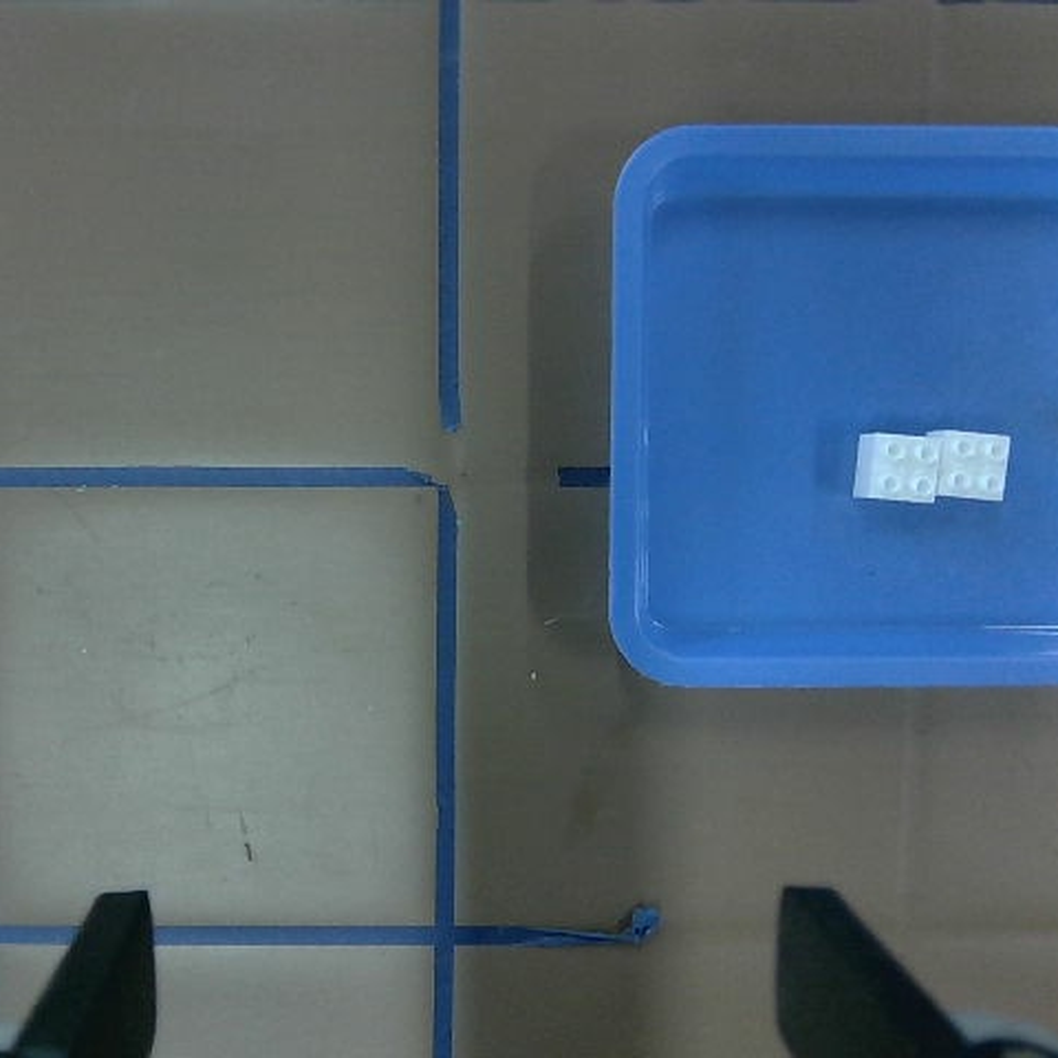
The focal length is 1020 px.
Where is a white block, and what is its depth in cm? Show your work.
Location: (898, 463)
Edge pixels: (895, 498), (900, 435)
Span in pixels = √((900 - 895)² + (498 - 435)²) = 63 px
Physical span ≈ 3.1 cm
Distance from the camera = focal length × physical span / span in pixels = 1020 × 3.1 / 63 = 50.2 cm
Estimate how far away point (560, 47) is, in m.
0.50
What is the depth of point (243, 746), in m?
0.52
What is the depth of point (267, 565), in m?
0.52
